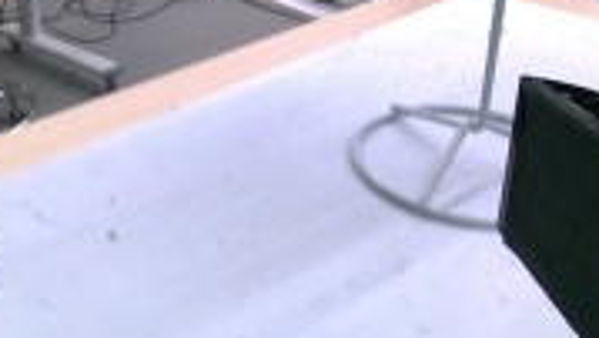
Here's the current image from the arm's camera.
> Out of the point at (593, 169) and the point at (165, 212), which is closer in?
the point at (593, 169)
> Who's closer to the camera, the point at (302, 286) or the point at (389, 85)?
the point at (302, 286)
> In three-dimensional space, how far apart are the point at (389, 85) and the point at (148, 252)?
261 millimetres
> Is the camera closer to the point at (413, 11) than to the point at (583, 65)? True or false?
false
> Tell me how far into the scene the point at (148, 252) sits, measured from the camera.
382 millimetres
